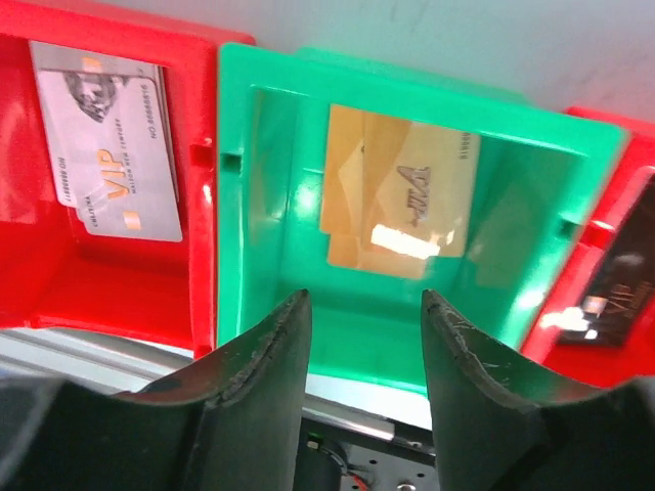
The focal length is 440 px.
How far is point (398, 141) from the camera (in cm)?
20.7
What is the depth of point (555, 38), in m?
0.186
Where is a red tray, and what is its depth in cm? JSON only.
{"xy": [28, 273], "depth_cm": 22.5}
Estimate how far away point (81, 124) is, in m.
0.209
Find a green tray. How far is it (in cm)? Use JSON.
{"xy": [573, 142], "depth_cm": 13.0}
